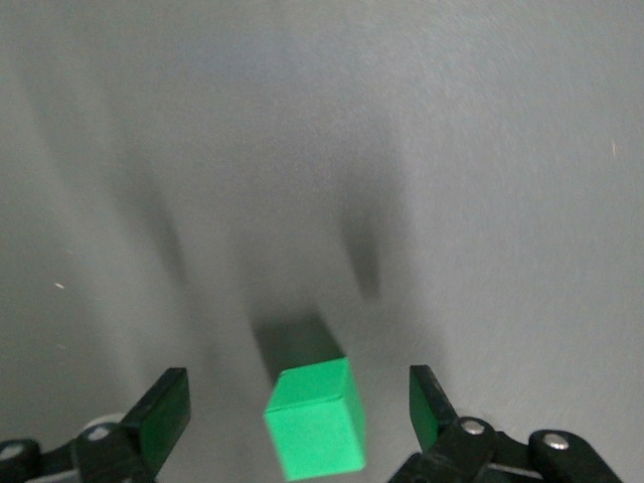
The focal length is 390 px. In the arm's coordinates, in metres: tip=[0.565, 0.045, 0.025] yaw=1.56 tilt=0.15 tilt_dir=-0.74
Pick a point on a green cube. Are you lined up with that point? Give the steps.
Green cube: at (315, 422)
Where the gripper would land: (301, 390)
Gap right in the image ≈ 0.007 m
Gap up in the image ≈ -0.010 m
Image right, in the arm's axes = (cos(yaw), sin(yaw)) = (cos(1.56), sin(1.56)) = (0.011, 1.000)
Image up, in the arm's axes = (-sin(yaw), cos(yaw)) = (-1.000, 0.011)
Move = gap right × image right + gap up × image up = 0.007 × (0.011, 1.000) + (-0.010) × (-1.000, 0.011) = (0.010, 0.007) m
Goal = tip + move = (0.565, 0.045) + (0.010, 0.007) = (0.575, 0.052) m
Distance to move = √(0.010² + 0.007²) = 0.012 m
Lined up (within 0.02 m)? 0.012 < 0.02, so yes
